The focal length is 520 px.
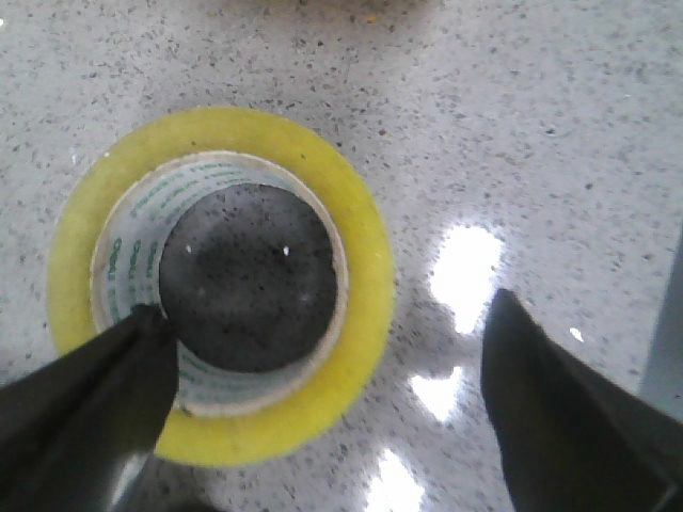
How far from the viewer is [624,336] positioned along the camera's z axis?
0.666 feet

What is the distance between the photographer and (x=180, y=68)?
22.1 centimetres

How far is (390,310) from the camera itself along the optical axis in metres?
0.163

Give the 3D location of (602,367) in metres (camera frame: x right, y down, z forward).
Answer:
(0.100, 0.052, 0.202)

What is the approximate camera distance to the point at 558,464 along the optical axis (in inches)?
3.30

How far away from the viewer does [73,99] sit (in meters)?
0.222

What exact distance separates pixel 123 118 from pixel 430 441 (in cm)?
18.1

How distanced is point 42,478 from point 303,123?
0.169 metres

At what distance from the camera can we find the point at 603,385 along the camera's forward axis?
0.081 m

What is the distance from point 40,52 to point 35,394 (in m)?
0.202

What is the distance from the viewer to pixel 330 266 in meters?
0.211

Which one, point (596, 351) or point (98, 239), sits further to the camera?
point (596, 351)

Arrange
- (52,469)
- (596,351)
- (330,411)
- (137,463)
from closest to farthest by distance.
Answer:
(52,469)
(137,463)
(330,411)
(596,351)

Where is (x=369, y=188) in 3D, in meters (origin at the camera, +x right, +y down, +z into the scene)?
(0.011, -0.018, 0.213)

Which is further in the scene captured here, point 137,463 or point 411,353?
point 411,353

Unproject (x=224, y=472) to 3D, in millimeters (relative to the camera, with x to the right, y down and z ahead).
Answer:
(-46, 94, 208)

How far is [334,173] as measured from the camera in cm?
16.6

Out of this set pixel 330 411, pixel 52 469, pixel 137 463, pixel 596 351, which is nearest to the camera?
pixel 52 469

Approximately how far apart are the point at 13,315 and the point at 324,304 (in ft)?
0.421

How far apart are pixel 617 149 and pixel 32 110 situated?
24.1cm

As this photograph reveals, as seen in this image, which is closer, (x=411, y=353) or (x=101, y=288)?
(x=101, y=288)

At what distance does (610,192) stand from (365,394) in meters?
0.125

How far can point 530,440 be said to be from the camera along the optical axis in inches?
3.65
